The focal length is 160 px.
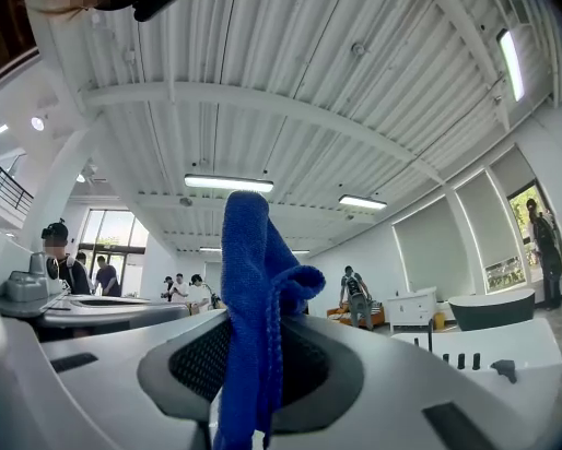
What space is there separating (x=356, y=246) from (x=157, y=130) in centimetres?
518.8

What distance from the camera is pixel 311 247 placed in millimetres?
5219

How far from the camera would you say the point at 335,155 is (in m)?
2.258

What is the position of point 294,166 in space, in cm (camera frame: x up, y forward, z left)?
(85.4, 238.1, -21.2)

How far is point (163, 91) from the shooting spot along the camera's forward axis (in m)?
0.963

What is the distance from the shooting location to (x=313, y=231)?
4.728m

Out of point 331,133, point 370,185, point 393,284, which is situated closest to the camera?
point 331,133

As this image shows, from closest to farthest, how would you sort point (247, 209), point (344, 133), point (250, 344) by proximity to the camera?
point (250, 344), point (247, 209), point (344, 133)

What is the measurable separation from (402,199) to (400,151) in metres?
1.847

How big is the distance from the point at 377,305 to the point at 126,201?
580.4 cm

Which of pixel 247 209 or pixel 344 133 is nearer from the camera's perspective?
pixel 247 209

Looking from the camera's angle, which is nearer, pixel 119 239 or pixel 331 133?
pixel 331 133

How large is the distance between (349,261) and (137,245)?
7.106m

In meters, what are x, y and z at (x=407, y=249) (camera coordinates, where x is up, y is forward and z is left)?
(-0.557, 3.564, -3.035)

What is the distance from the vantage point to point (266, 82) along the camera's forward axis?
129.3 cm

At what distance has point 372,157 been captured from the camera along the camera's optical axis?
232.9cm

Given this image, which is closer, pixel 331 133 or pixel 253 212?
pixel 253 212

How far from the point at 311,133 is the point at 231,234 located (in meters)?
2.157

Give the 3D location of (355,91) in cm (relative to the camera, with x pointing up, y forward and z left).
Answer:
(138.0, 143.3, -82.3)

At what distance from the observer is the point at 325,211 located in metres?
3.566

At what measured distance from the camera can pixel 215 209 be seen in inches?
111.18

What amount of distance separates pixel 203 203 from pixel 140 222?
1.540 metres

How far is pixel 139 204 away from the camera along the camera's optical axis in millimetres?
2279
